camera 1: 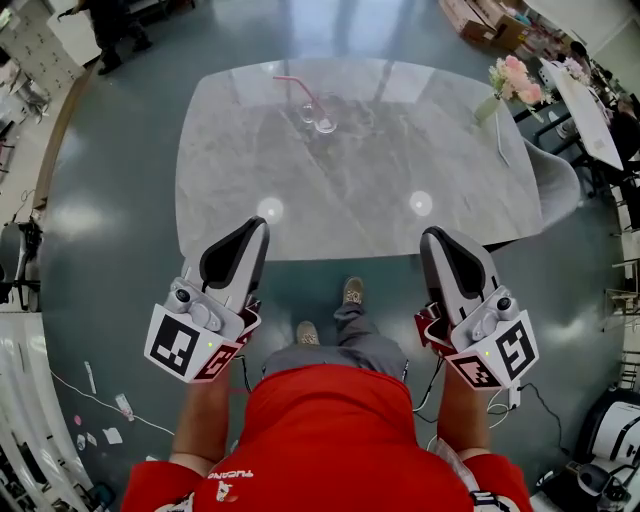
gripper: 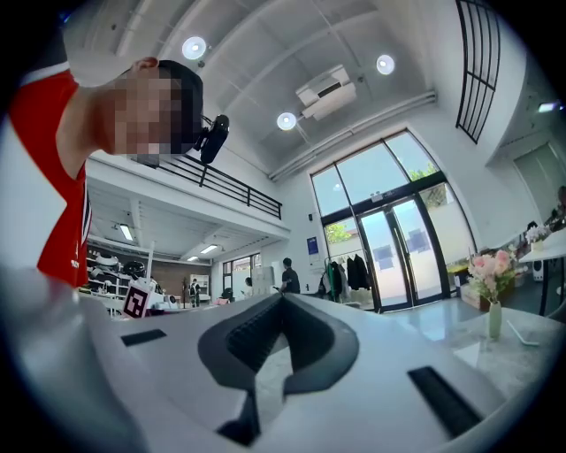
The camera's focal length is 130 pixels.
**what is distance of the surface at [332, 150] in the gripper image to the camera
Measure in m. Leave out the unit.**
3.88

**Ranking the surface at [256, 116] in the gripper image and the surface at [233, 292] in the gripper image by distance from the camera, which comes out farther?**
surface at [233, 292] in the gripper image

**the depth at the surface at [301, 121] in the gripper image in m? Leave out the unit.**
3.90

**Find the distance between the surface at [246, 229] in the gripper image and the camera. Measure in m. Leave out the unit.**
3.23

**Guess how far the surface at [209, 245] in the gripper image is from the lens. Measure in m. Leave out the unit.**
4.19

